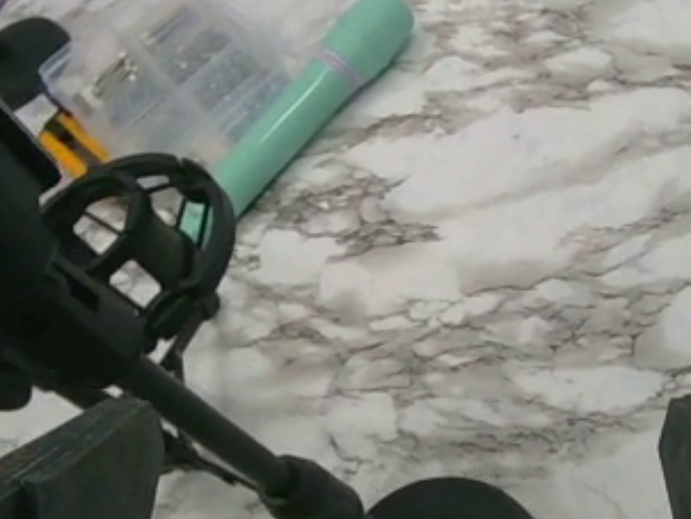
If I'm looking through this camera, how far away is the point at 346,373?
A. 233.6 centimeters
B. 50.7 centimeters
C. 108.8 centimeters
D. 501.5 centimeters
B. 50.7 centimeters
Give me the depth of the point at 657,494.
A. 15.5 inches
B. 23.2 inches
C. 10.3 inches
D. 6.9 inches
A. 15.5 inches
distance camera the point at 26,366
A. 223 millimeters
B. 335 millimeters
A. 223 millimeters
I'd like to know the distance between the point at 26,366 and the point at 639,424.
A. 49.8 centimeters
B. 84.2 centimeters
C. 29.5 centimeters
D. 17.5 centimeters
C. 29.5 centimeters
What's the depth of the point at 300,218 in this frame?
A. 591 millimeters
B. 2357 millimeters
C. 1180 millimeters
A. 591 millimeters
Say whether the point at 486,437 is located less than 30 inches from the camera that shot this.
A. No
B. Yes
B. Yes
